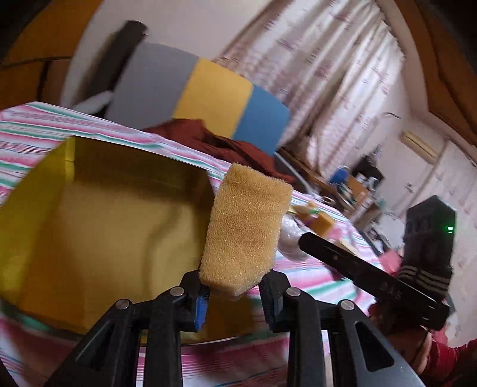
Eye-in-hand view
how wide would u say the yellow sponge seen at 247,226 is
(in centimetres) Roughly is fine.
3 centimetres
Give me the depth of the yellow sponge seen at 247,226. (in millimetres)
87 millimetres
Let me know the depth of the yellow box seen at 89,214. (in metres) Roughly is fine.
0.18 metres
